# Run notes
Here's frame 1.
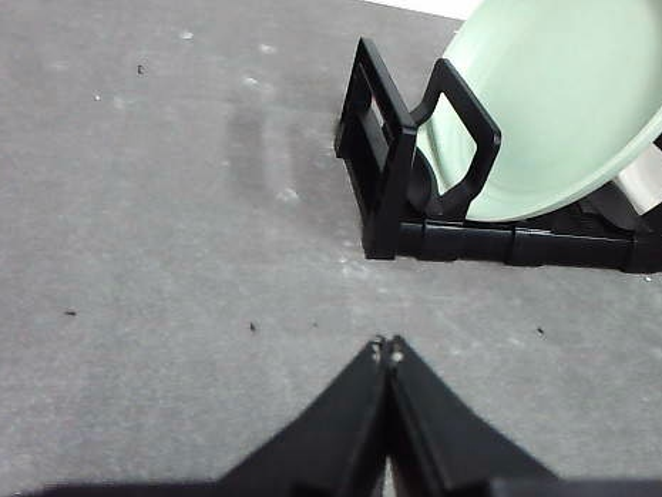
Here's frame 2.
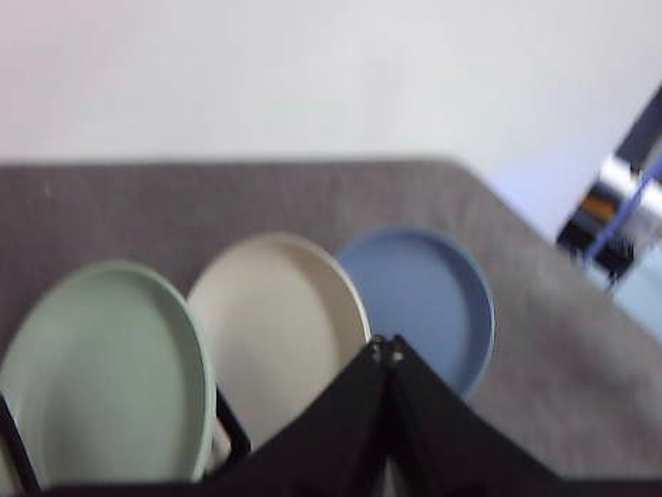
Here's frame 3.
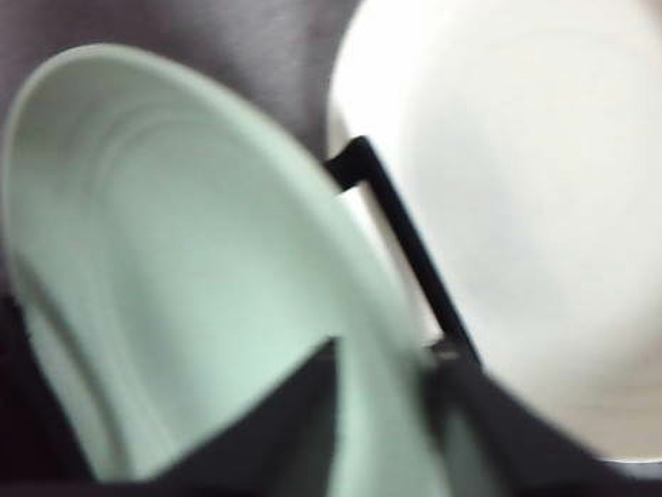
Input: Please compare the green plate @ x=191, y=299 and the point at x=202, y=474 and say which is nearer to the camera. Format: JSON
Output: {"answer": "point at x=202, y=474"}
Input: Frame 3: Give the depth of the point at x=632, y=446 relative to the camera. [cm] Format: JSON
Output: {"answer_cm": 22.7}
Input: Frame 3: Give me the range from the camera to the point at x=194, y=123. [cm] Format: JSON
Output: {"answer_cm": 18.4}
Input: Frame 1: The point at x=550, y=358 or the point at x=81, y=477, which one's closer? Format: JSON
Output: {"answer": "point at x=81, y=477"}
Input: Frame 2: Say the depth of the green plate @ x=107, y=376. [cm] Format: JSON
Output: {"answer_cm": 47.5}
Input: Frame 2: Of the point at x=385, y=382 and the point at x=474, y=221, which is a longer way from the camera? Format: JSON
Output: {"answer": "point at x=474, y=221"}
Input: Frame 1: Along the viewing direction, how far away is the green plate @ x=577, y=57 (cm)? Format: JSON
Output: {"answer_cm": 37.1}
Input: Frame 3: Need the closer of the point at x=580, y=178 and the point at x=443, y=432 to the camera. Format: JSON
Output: {"answer": "point at x=443, y=432"}
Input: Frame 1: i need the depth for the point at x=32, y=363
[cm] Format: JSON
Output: {"answer_cm": 25.6}
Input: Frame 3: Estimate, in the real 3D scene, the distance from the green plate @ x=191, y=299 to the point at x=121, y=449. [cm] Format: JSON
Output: {"answer_cm": 7.8}
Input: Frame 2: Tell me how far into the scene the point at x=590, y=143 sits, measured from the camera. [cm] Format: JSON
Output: {"answer_cm": 143.7}
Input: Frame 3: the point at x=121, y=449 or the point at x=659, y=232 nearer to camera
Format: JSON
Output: {"answer": "point at x=659, y=232"}
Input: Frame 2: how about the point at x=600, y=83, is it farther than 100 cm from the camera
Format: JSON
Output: {"answer": true}
